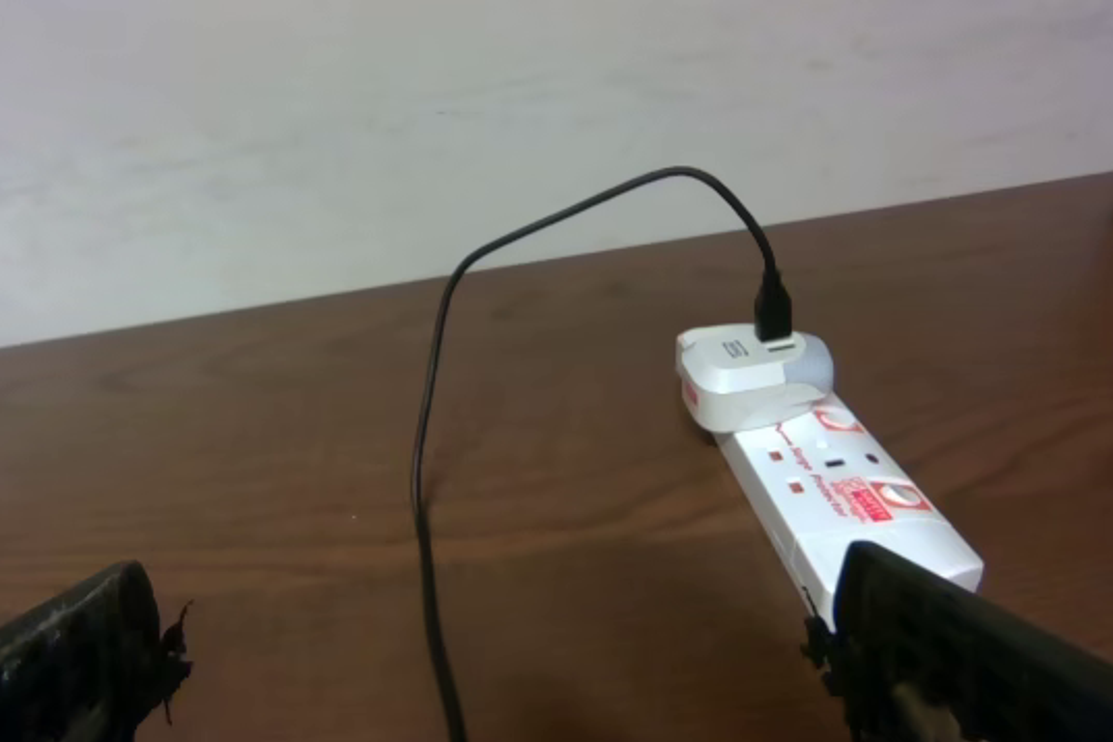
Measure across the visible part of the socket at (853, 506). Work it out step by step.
Actual size: about 6.7 cm
Endpoints: (775, 549), (908, 477)
Apparent size = sqrt((908 - 775)^2 + (549 - 477)^2) = 151 px
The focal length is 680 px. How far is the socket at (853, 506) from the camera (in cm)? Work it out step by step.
Distance = focal length * actual size / apparent size = 680 * 6.7 / 151 = 30.2 cm
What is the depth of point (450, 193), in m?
0.588
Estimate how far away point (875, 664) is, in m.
0.084
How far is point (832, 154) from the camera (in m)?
0.573
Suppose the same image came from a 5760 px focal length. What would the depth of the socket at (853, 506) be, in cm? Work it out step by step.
Distance = focal length * actual size / apparent size = 5760 * 6.7 / 151 = 255.6 cm
